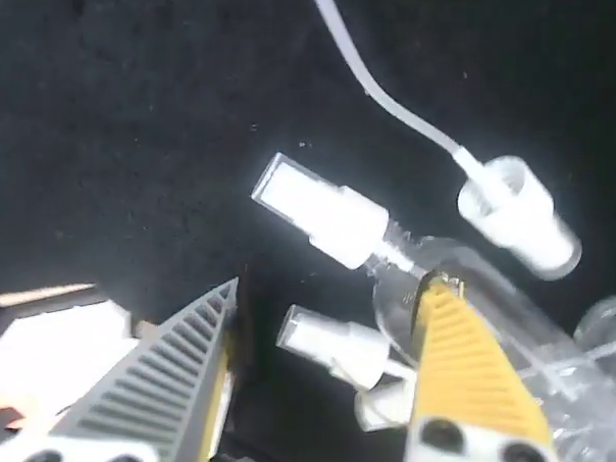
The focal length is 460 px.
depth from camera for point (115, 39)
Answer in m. Looking through the camera, point (115, 39) is about 0.140 m away.
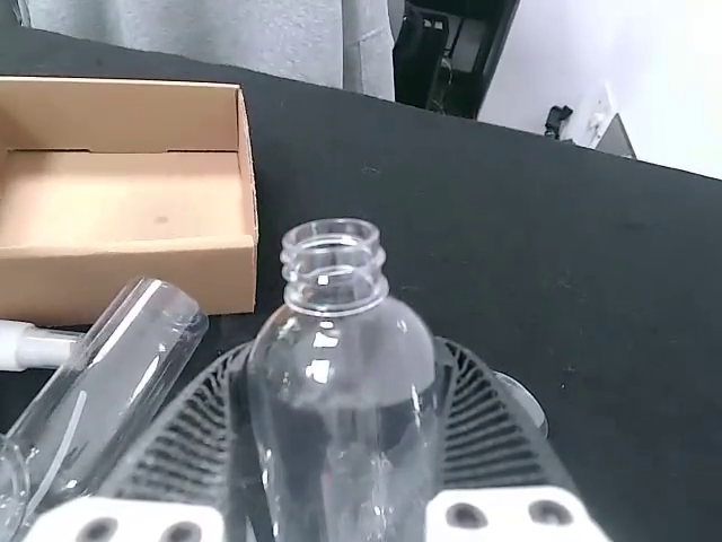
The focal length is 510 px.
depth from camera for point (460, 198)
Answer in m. Looking through the camera, point (460, 198) is about 0.350 m away.
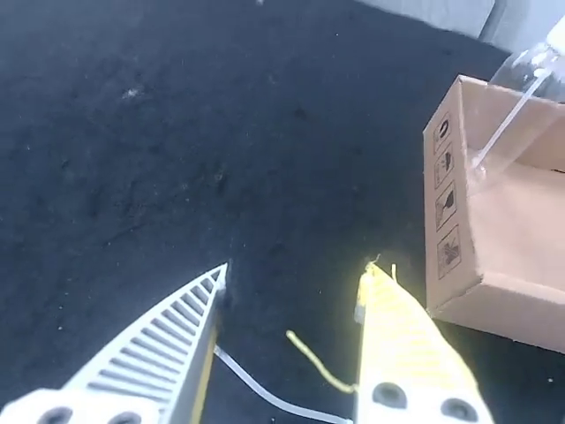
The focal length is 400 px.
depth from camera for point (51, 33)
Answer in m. Looking through the camera, point (51, 33) is about 0.332 m away.
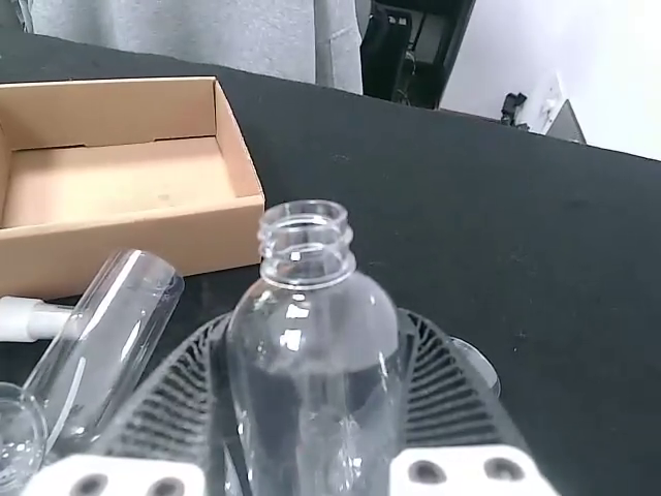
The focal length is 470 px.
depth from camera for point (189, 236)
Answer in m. Looking through the camera, point (189, 236) is about 0.277 m away.
